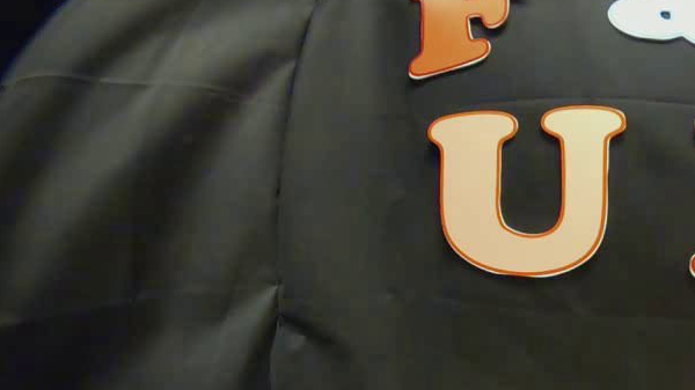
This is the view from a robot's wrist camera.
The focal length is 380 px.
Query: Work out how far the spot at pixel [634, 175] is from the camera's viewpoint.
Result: approximately 47.8 cm
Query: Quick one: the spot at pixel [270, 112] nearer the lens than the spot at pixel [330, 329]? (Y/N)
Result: N
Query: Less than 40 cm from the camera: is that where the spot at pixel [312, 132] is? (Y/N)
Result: N
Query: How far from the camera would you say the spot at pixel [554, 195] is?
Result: approximately 56.4 cm
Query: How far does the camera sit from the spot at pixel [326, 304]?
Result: approximately 70.3 cm
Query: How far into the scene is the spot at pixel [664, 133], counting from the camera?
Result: approximately 45.7 cm
